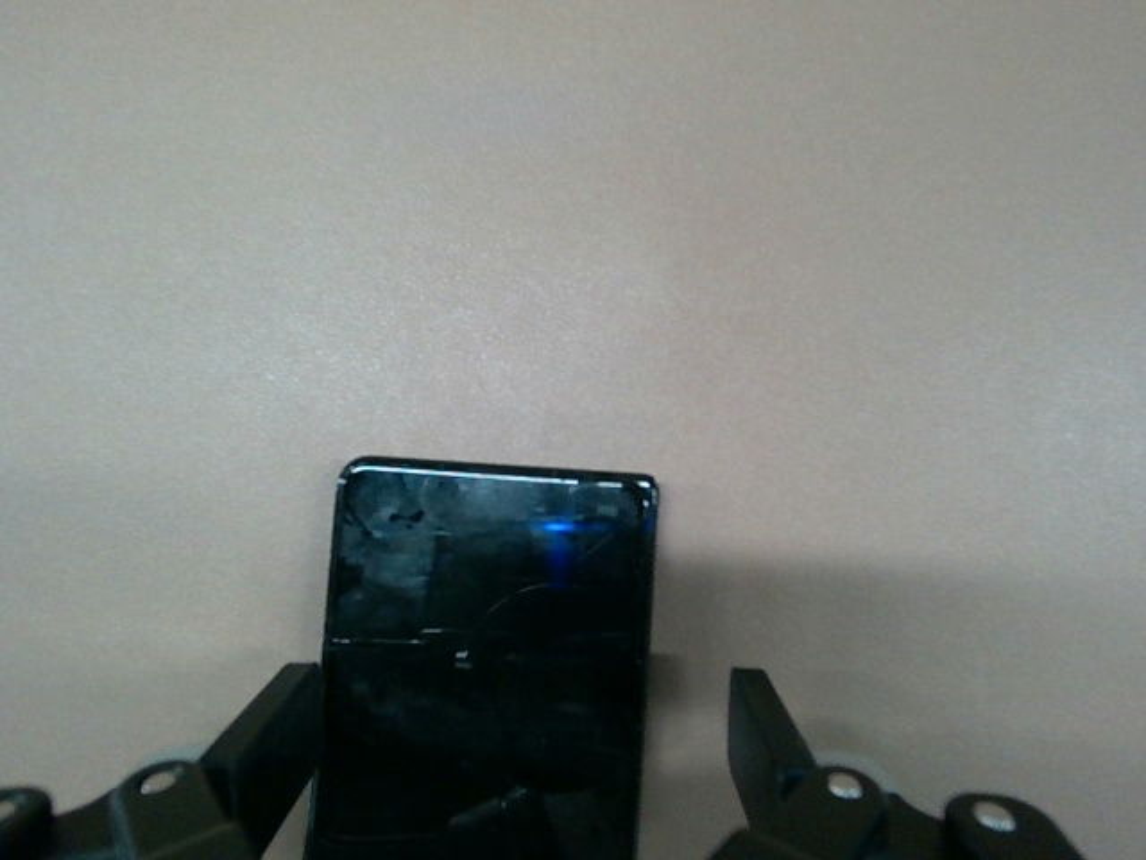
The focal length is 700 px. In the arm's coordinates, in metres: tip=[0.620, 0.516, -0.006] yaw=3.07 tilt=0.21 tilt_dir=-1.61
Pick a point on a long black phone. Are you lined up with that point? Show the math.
Long black phone: pixel (482, 663)
Where the gripper would land: (531, 685)
Gap right in the image ≈ -0.010 m
Gap up in the image ≈ 0.008 m
Image right, in the arm's axes = (cos(yaw), sin(yaw)) = (cos(3.07), sin(3.07)) = (-0.997, 0.072)
Image up, in the arm's axes = (-sin(yaw), cos(yaw)) = (-0.072, -0.997)
Move = gap right · image right + gap up · image up = -0.010 · (-0.997, 0.072) + 0.008 · (-0.072, -0.997) = (0.009, -0.009) m
Target = tip + move = (0.620, 0.516) + (0.009, -0.009) = (0.629, 0.507) m
Distance to move = √(0.009² + (-0.009)²) = 0.013 m
Lined up (within 0.02 m)? 0.013 < 0.02, so yes
